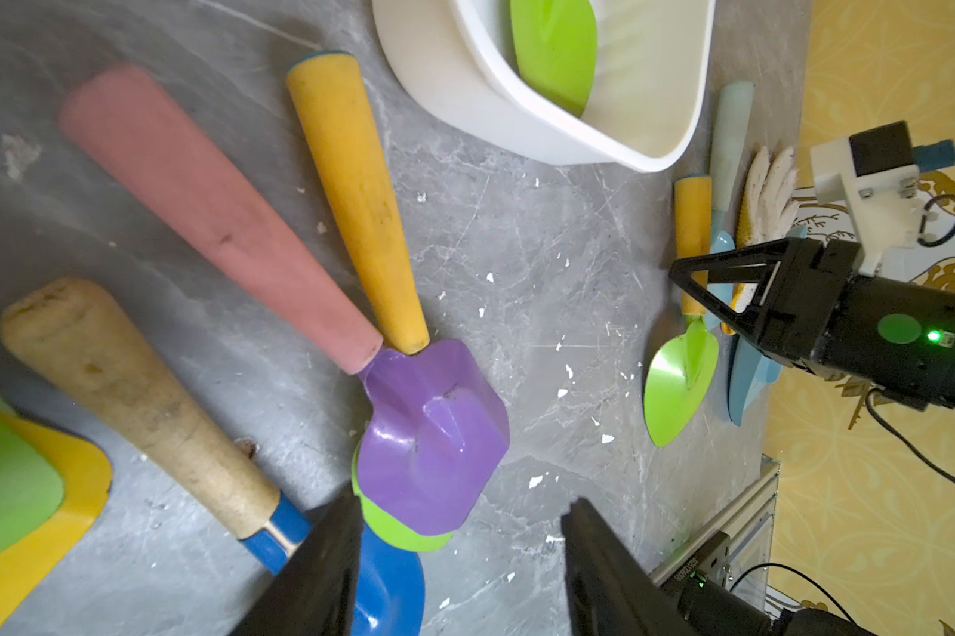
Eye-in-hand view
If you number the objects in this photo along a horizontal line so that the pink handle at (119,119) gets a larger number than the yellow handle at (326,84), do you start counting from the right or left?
Right
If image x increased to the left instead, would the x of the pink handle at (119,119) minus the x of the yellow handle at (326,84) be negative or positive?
Positive
